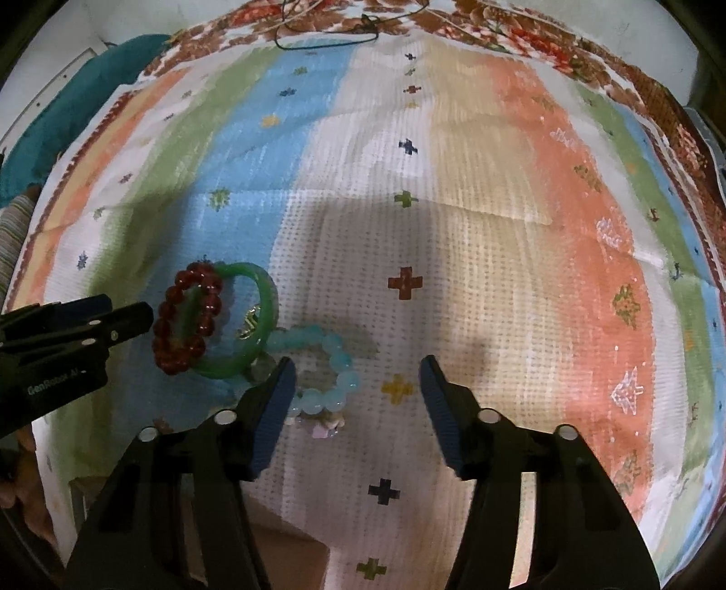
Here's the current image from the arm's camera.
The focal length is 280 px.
**Question:** What's the 3D distance the spot at pixel (322, 403) to the spot at pixel (296, 356)? A rough figure will do. Say it as you would aloud.
**Answer:** One inch

**Question:** Find the depth of the spot at pixel (220, 401). A rough figure will do. Say it as you would aloud.
**Answer:** Five inches

**Question:** How far is the spot at pixel (296, 356) from where the picture was taken? A rough figure will do. Say it as you would aloud.
**Answer:** Six inches

**Question:** Which is further off, the spot at pixel (411, 129) or the spot at pixel (440, 228)?
**Answer:** The spot at pixel (411, 129)

**Question:** Quick one: depth of the spot at pixel (243, 178)? A rough figure will do. Say it as you would aloud.
**Answer:** Eight inches

